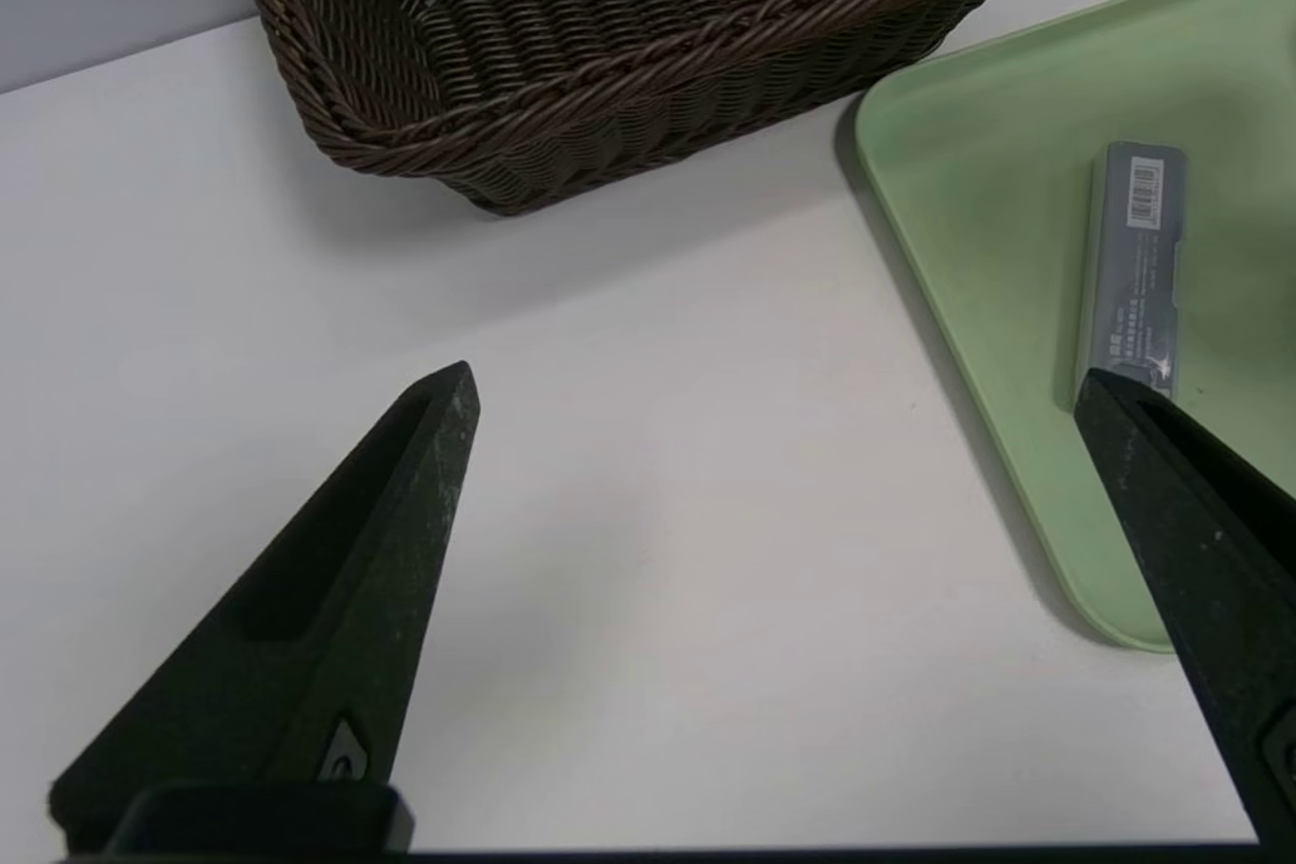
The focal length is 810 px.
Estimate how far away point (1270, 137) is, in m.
0.35
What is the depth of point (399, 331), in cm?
36.0
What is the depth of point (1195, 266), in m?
0.34
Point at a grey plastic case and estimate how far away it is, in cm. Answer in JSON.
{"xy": [1132, 262], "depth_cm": 32.5}
